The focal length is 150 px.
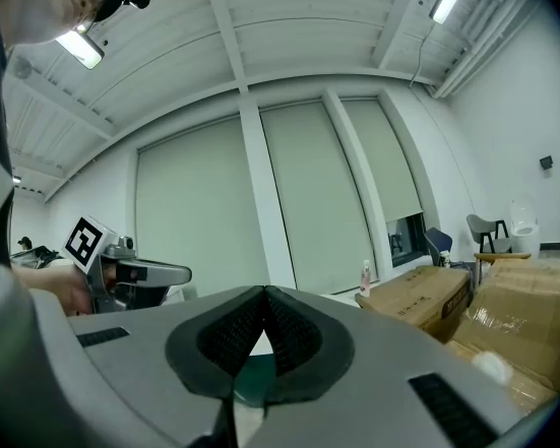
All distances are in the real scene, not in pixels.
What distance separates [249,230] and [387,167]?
5.683ft

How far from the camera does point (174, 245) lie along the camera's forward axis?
148.5cm

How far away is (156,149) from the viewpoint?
5.050 feet

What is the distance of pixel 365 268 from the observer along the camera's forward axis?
39.74 inches

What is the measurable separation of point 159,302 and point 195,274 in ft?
4.939

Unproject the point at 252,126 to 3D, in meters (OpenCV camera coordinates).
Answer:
(-0.274, -1.024, 1.408)

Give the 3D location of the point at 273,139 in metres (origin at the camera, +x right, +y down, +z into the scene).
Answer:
(-0.056, -0.945, 1.571)

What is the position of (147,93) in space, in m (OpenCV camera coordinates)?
(-1.501, -1.495, 1.024)

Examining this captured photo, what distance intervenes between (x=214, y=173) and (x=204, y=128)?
669 mm

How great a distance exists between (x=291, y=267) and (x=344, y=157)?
1.296 meters

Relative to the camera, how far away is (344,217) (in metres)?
1.534

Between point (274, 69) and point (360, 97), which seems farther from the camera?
point (360, 97)

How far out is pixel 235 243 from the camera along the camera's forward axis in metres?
1.500

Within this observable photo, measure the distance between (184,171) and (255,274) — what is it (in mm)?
1428

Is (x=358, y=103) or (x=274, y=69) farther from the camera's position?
(x=358, y=103)

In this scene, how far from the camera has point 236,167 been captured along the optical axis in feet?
5.056

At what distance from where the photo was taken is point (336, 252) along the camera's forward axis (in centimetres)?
151.1

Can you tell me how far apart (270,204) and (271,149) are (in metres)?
0.668

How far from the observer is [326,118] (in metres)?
1.603

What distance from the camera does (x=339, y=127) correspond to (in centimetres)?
148.0
